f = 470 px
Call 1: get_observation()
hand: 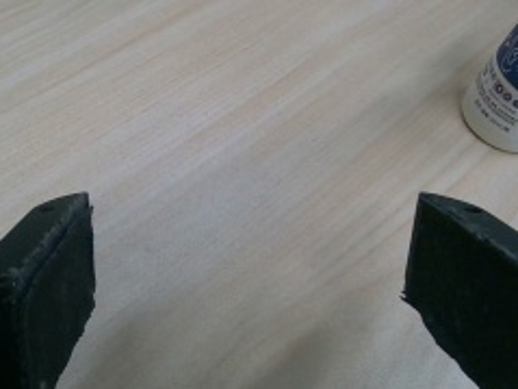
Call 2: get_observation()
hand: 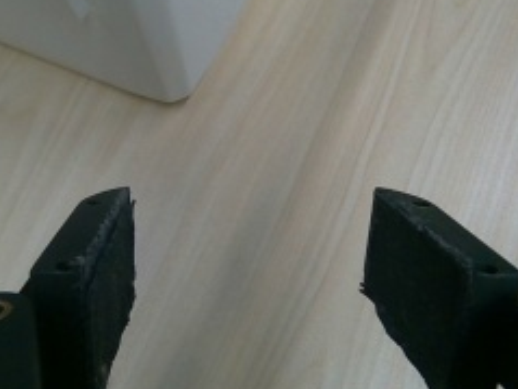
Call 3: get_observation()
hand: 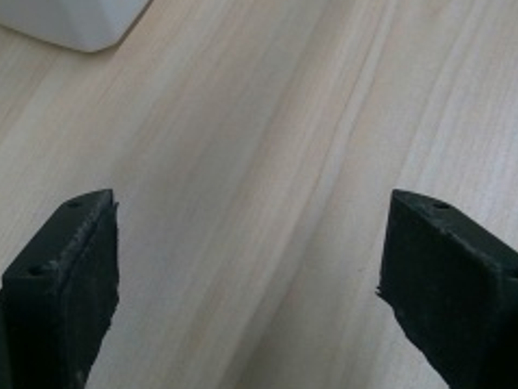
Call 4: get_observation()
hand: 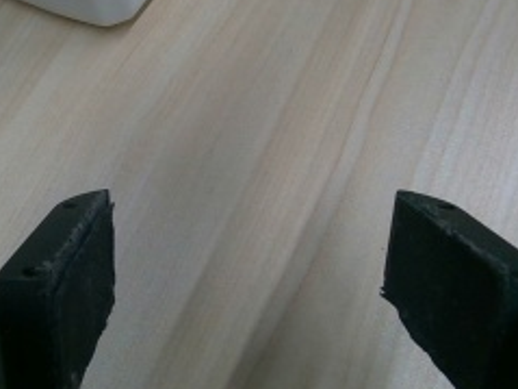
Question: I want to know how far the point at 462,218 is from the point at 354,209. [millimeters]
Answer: Approx. 61 millimeters.

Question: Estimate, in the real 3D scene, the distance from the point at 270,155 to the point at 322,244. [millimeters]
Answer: Approx. 32 millimeters.

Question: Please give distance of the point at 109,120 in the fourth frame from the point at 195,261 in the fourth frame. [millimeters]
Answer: Approx. 57 millimeters.

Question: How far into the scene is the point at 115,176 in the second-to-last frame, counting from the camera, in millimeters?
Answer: Approx. 154 millimeters.

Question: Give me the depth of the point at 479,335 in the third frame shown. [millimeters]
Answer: Approx. 76 millimeters.

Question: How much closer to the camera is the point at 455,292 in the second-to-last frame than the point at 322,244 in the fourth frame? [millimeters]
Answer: 62 millimeters.

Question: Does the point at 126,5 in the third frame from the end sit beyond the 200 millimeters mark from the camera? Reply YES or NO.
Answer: NO.

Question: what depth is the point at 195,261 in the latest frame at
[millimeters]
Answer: Approx. 140 millimeters.

